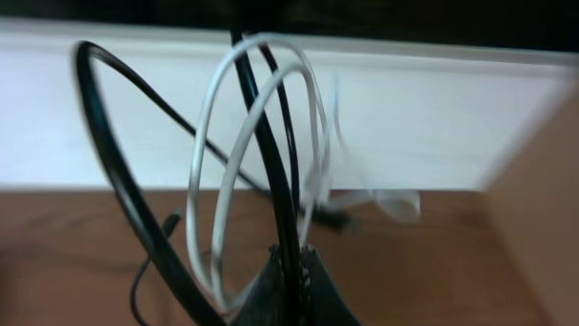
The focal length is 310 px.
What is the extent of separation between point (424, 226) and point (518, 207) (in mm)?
215

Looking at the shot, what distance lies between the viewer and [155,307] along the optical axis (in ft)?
1.86

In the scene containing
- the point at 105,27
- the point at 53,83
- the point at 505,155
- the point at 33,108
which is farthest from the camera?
the point at 505,155

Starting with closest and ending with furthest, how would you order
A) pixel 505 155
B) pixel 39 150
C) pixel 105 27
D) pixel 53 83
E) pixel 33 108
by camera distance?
pixel 105 27
pixel 53 83
pixel 33 108
pixel 39 150
pixel 505 155

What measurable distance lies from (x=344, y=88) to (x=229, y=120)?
0.23 meters

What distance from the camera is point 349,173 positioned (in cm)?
75.0

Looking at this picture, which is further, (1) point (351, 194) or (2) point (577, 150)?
(1) point (351, 194)

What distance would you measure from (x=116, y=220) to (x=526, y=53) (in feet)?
2.87

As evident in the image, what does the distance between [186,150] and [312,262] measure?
62.7 centimetres

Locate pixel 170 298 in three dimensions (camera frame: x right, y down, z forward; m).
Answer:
(-0.224, 0.257, 0.581)

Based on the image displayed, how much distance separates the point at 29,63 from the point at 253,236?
1.678 feet

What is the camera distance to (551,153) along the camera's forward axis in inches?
24.81

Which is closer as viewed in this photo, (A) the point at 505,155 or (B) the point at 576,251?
(B) the point at 576,251

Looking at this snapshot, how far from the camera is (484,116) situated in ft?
2.07

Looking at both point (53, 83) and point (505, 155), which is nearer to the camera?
point (53, 83)

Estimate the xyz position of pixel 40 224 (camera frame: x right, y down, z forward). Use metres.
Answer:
(-0.534, 0.132, 0.652)

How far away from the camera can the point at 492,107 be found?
2.010 ft

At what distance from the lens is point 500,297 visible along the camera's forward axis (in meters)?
0.65

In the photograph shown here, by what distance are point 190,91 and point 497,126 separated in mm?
628

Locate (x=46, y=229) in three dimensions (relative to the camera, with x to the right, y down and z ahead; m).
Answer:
(-0.517, 0.141, 0.647)

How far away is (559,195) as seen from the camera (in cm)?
62.0

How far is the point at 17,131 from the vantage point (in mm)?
608

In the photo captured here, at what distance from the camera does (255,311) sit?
0.197 feet
